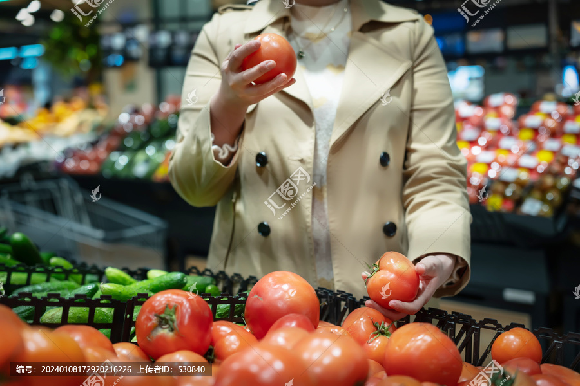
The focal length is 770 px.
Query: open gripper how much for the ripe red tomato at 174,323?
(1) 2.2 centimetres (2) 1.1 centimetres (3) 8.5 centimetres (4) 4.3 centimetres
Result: 3
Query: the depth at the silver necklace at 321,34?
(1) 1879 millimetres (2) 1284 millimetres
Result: 2
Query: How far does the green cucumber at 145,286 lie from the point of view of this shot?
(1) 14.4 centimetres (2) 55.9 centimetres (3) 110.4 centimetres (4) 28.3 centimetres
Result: 3
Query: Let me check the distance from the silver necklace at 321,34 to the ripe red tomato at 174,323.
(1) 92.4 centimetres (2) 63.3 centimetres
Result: 2
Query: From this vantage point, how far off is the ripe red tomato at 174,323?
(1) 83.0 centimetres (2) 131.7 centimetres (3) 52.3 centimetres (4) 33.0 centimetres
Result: 1
